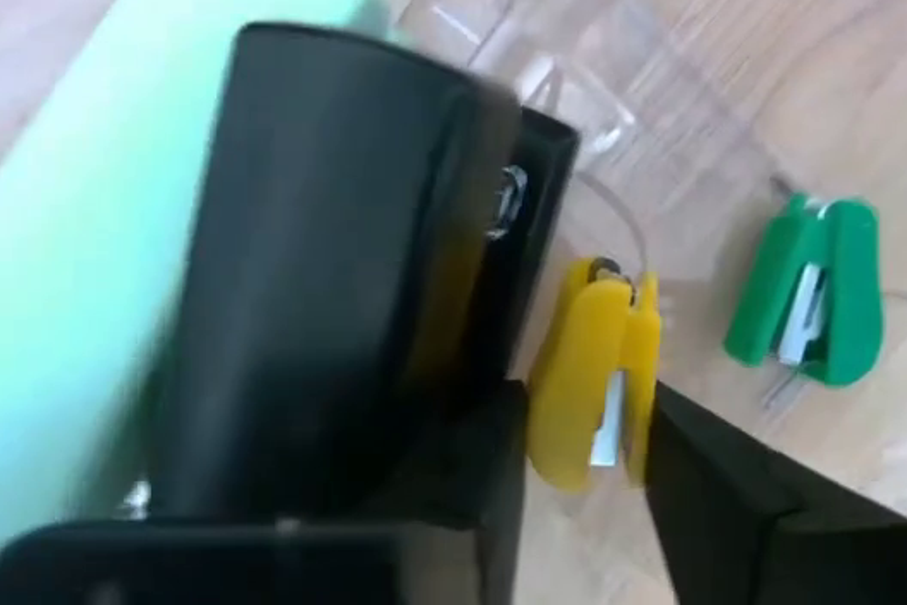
In the eye-in-hand camera, the up/down gap between the gripper's aim and the small yellow stapler remover at (593, 375) is 1.1 cm up.
